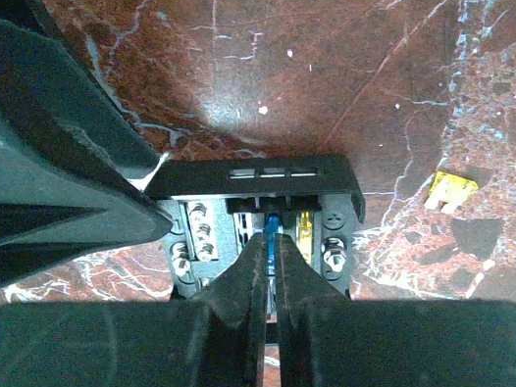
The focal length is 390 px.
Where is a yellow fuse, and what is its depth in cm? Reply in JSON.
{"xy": [450, 189], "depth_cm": 17.1}
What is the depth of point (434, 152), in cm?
16.6
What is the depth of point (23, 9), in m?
0.098
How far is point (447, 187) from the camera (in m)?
0.171
